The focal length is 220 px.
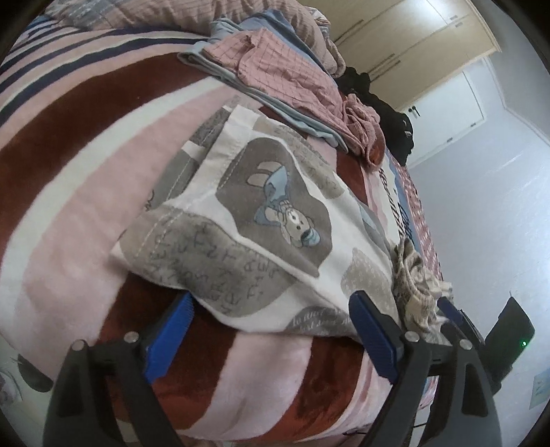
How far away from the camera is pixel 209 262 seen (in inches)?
4.02

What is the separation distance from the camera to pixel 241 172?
0.131 meters

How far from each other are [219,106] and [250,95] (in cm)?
7.0

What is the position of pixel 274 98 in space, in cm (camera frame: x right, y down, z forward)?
(0.0, -17.2, 25.9)

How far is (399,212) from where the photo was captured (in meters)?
0.479

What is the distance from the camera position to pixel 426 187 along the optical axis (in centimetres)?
223.6

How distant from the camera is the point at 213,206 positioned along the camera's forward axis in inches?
4.36

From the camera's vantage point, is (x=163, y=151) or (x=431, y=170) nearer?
(x=163, y=151)

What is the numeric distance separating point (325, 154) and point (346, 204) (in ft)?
0.385

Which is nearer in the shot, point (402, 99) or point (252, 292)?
point (252, 292)

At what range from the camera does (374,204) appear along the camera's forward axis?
1.098 ft

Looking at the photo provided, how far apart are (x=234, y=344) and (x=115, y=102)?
200mm

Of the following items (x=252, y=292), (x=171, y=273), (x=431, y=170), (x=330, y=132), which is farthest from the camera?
(x=431, y=170)

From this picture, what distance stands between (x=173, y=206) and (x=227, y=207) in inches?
1.16

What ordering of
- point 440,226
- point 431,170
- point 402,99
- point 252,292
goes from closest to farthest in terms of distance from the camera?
point 252,292, point 402,99, point 440,226, point 431,170

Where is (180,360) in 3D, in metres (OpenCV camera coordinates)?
(-0.050, 0.071, 0.087)

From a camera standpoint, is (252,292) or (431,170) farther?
(431,170)

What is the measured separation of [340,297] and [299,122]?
0.789 ft

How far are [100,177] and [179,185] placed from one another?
5.3 cm

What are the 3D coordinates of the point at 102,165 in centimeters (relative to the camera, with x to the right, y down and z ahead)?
(-10.6, -3.7, 9.7)

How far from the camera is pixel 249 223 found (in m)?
0.120

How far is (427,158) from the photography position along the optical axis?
242.0 centimetres

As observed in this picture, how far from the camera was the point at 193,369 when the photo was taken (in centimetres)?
8.9
